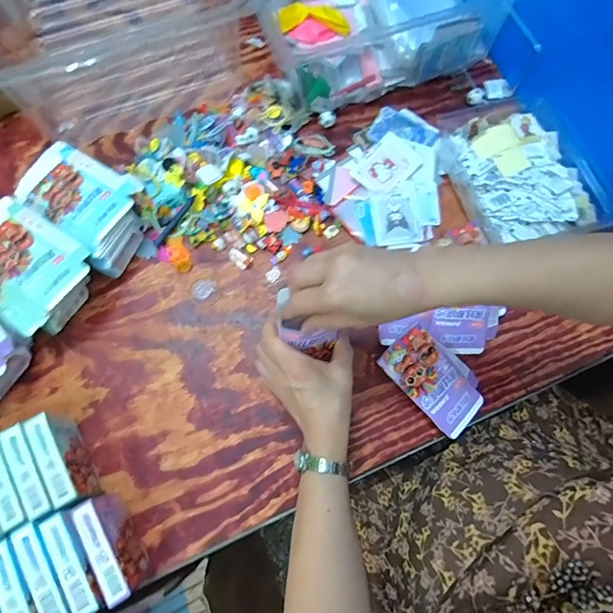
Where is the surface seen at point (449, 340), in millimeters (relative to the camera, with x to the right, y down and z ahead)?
(171, 41, 486)

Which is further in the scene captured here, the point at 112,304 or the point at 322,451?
the point at 112,304

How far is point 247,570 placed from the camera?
0.666 metres

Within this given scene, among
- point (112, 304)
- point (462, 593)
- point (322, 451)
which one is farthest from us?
point (112, 304)

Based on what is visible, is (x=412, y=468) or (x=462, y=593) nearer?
(x=462, y=593)

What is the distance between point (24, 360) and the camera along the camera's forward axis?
47.4cm

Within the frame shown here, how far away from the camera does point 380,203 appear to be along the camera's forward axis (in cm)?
54.6

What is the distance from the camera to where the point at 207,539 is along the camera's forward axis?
43.2 centimetres

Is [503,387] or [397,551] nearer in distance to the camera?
[397,551]

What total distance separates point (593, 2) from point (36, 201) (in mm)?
663

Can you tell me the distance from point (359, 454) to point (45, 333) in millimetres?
406

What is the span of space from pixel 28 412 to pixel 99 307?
14.0 cm

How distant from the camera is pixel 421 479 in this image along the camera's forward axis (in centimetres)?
46.1

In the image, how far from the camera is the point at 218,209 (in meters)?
0.540

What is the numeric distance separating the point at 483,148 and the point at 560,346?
0.908 feet

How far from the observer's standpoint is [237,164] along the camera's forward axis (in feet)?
1.827

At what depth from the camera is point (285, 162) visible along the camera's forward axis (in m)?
0.574

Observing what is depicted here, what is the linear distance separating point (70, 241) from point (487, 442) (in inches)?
20.88

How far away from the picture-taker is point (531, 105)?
0.569 m

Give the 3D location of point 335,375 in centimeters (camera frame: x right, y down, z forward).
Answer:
(2.9, 6.9, 40.5)

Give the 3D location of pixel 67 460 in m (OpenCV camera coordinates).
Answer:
(-0.237, 0.152, 0.403)

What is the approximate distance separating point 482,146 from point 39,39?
70.7cm

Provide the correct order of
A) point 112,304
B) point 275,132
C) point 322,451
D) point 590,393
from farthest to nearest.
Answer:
point 590,393, point 275,132, point 112,304, point 322,451
